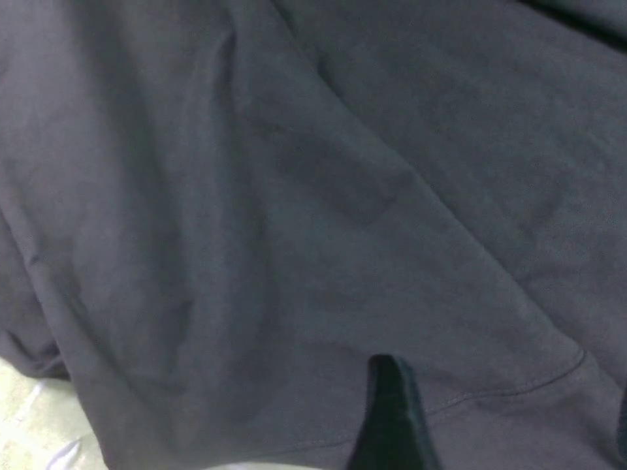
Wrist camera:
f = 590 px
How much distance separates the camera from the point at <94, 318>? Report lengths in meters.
Approximately 0.254 m.
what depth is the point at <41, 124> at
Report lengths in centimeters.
Looks like 28.1 cm.
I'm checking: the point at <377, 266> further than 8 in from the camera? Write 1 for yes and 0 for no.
1
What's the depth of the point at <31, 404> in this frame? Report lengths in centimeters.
The camera is 26.3 cm from the point at <31, 404>.
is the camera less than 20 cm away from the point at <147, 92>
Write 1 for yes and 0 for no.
0
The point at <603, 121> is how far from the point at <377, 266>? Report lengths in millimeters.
Roughly 140 mm in a straight line.
